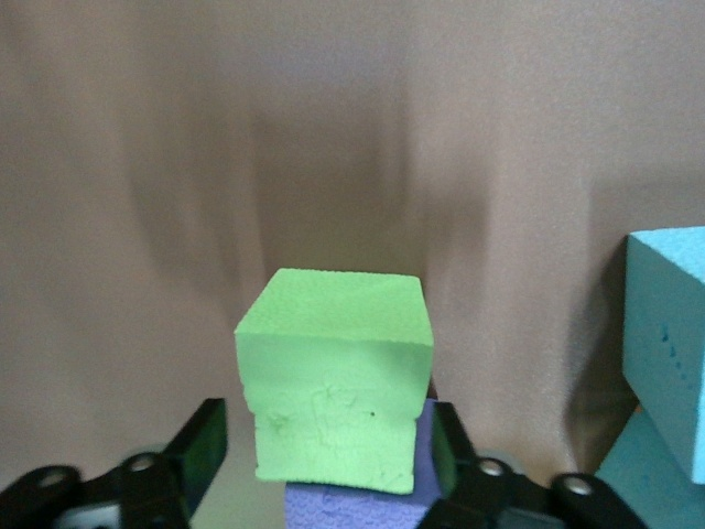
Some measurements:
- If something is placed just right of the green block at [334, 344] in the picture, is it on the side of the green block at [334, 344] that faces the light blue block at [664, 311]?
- yes
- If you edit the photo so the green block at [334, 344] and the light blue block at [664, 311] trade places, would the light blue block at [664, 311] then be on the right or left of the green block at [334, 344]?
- left
